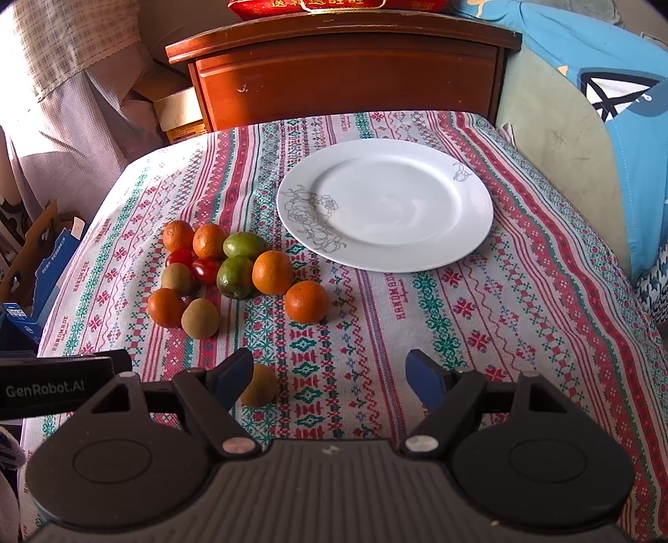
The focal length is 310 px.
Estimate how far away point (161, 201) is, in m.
0.331
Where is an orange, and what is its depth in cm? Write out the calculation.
Location: (304, 302)
Edges: (284, 302), (328, 302)
Apparent size = 328 - 284 = 44 px
True size ≈ 2.9 cm
Distance from the camera = focal length * true size / apparent size = 310 * 2.9 / 44 = 20.4 cm
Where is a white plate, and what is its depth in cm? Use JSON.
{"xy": [395, 206], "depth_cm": 28.1}
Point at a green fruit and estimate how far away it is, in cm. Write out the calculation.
Location: (235, 274)
Edges: (235, 256), (235, 298)
Apparent size = 298 - 256 = 42 px
True size ≈ 3.2 cm
Distance from the camera = focal length * true size / apparent size = 310 * 3.2 / 42 = 23.6 cm
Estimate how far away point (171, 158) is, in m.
0.381
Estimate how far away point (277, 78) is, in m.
0.358
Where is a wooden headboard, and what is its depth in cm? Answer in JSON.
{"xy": [302, 64], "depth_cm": 34.5}
